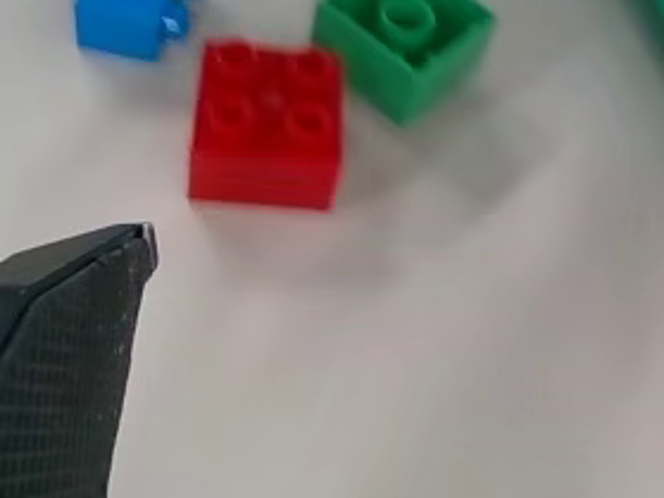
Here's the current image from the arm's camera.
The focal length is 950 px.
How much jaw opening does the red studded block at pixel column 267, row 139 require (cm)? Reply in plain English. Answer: 3.0 centimetres or so.
